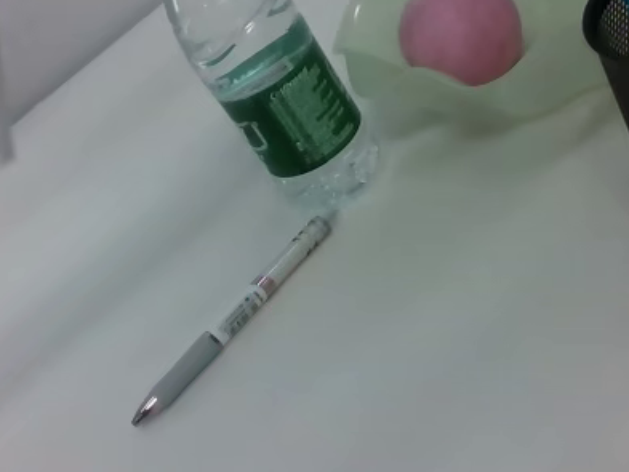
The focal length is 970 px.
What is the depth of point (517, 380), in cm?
37.7
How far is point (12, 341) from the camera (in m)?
0.587
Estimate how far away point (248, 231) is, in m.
0.546
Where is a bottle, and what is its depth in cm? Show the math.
Pixel: (244, 36)
Edge pixels: (198, 76), (298, 11)
Size in pixels = √((298 - 198)² + (76 - 11)²) = 119 px
Actual size ≈ 5.8 cm
Depth = focal length · actual size / size in pixels = 970 · 5.8 / 119 = 47.3 cm
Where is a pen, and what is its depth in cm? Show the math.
Pixel: (311, 236)
Edge pixels: (133, 425), (331, 217)
Size in pixels = √((331 - 133)² + (425 - 217)²) = 287 px
Actual size ≈ 14.2 cm
Depth = focal length · actual size / size in pixels = 970 · 14.2 / 287 = 48.0 cm
